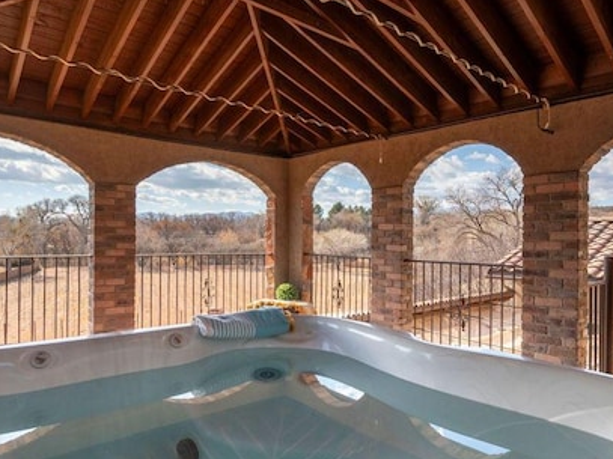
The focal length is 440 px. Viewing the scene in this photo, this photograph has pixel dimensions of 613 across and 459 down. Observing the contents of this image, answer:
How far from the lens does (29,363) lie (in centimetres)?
259

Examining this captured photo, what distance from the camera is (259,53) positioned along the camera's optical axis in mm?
4263

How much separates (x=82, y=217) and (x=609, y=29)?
1382 cm

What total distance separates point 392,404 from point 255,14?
10.1 feet

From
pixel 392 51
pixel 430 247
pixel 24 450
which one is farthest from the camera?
pixel 430 247

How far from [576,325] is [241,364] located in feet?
8.92

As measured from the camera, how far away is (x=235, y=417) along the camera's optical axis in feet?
8.52

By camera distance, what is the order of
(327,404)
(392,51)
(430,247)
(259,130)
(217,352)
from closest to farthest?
(327,404), (217,352), (392,51), (259,130), (430,247)

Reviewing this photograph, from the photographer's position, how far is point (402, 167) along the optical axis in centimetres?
502

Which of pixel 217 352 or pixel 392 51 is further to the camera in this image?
pixel 392 51

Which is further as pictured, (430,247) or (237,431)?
(430,247)

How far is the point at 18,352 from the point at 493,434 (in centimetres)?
275

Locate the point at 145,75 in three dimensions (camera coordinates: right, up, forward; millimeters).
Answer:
(-1459, 1388, 3977)

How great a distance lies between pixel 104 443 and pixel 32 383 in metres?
0.67

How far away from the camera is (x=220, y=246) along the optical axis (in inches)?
630

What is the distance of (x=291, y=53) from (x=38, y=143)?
2797mm

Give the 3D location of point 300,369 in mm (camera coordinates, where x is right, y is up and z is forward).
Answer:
(-47, -1058, 3301)

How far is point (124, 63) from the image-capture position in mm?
4241

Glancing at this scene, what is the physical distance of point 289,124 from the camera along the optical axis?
5.75 metres

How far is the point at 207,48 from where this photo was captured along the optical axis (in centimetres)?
426

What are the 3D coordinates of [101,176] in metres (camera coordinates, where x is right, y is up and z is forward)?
(-2.30, 0.59, 4.92)

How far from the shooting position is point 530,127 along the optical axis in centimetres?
397
